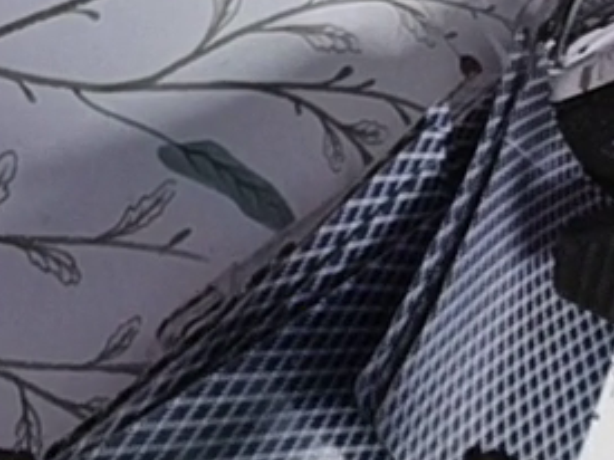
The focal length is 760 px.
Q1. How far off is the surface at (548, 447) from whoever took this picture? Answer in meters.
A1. Along the camera's viewing axis, the surface at (548, 447) is 0.141 m out.

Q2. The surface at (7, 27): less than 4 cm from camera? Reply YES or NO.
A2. NO

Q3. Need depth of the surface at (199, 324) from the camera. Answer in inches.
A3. The z-distance from the camera to the surface at (199, 324) is 4.9 in.

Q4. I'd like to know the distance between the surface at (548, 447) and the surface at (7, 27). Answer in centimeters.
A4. The segment joining the surface at (548, 447) and the surface at (7, 27) has a length of 12.2 cm.

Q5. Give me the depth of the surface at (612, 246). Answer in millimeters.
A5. The camera sees the surface at (612, 246) at a depth of 130 mm.

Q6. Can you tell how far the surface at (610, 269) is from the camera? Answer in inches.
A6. Relative to the camera, the surface at (610, 269) sits at a depth of 5.3 in.

